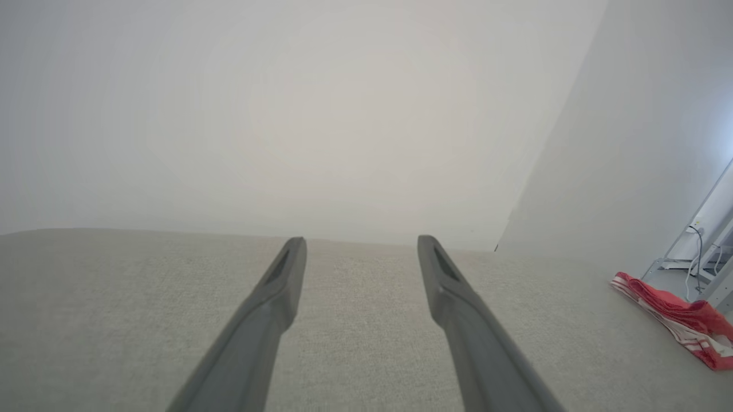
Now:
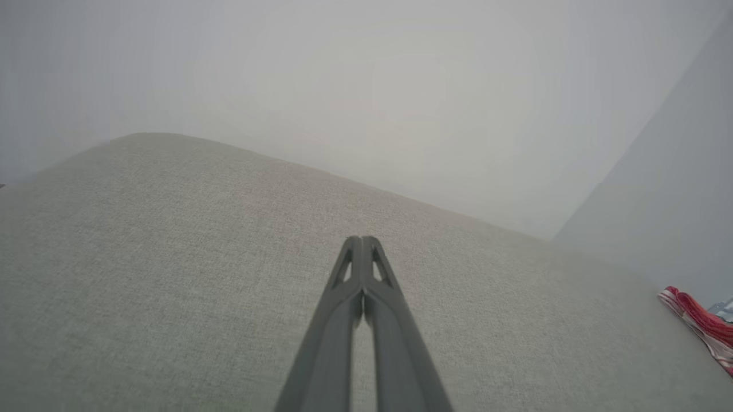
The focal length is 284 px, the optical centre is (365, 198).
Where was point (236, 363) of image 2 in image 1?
out of view
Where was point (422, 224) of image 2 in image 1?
[354, 281]
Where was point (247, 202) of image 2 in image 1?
[110, 325]
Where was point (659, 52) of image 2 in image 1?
[555, 43]
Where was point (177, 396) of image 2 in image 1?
out of view
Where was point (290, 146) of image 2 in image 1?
[197, 207]
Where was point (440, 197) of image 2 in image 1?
[380, 223]
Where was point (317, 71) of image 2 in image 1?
[208, 118]
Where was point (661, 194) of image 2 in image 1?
[585, 173]
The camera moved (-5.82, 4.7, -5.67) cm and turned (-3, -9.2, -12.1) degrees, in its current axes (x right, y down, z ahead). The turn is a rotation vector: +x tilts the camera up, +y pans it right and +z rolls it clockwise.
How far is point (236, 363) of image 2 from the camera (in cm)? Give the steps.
Same point in image 1: out of view, so can't triangulate
Depth by eye: about 18.3 cm
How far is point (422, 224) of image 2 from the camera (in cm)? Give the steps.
Same point in image 1: (354, 281)
Lens distortion: small
Without the rotation = (354, 281) rotated by (3, 9.2, 12.1) degrees = (384, 266)
Disparity in y = 266 - 224 = 42 px
Pixels from centre = 266 - 198 = 68 px
Depth = (focal length * move down - pixels from centre * move ahead) / disparity = (284 * 4.7 - 68 * (-5.67)) / 42 = (1334.8 - (-385.56)) / 42 = 1720.36 / 42 = 41.0 cm
